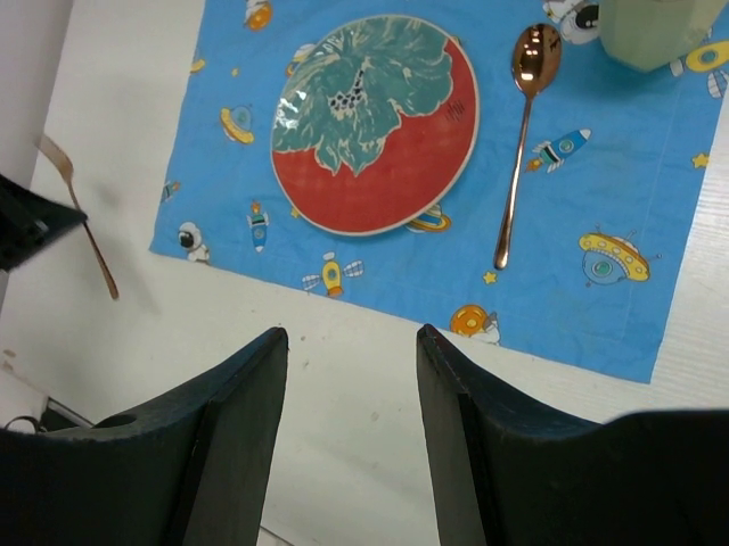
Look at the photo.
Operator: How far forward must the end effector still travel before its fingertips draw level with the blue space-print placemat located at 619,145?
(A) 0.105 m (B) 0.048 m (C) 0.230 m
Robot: C
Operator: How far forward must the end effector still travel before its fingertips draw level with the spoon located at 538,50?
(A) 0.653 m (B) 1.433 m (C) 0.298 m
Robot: C
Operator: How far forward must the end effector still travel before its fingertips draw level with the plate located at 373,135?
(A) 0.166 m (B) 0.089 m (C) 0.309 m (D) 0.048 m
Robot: C
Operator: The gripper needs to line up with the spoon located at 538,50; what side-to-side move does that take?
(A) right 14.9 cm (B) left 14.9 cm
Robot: A
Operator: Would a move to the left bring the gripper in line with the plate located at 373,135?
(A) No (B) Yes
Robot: A
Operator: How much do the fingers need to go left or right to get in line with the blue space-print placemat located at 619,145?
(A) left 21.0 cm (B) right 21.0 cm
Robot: B
